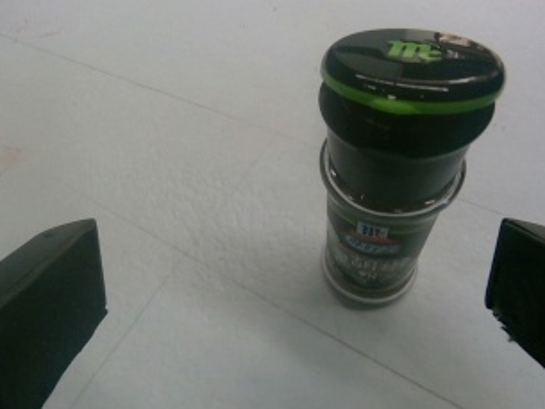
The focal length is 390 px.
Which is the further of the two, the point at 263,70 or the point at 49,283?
the point at 263,70

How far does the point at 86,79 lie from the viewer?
11.48 inches

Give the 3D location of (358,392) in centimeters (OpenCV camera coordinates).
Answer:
(3.4, 7.6, 15.6)

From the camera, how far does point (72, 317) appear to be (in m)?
0.075

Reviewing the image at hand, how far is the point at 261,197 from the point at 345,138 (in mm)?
122

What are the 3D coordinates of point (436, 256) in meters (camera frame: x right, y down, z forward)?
(0.077, 0.024, 0.184)

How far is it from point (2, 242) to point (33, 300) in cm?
19.3

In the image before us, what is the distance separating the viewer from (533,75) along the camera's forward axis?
0.239 meters

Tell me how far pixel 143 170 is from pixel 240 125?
6.6 centimetres

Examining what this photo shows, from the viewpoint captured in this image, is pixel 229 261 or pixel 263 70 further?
pixel 263 70

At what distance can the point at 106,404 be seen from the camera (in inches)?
6.45

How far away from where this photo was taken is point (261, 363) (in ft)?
0.545

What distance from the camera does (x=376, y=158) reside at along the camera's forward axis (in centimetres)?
9.4

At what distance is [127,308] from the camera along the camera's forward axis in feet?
0.612

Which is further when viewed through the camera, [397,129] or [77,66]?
[77,66]

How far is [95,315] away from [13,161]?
22.2 cm

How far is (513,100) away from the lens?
230 millimetres

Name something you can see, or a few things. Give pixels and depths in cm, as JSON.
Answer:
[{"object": "jar", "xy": [394, 156], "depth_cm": 9.1}]
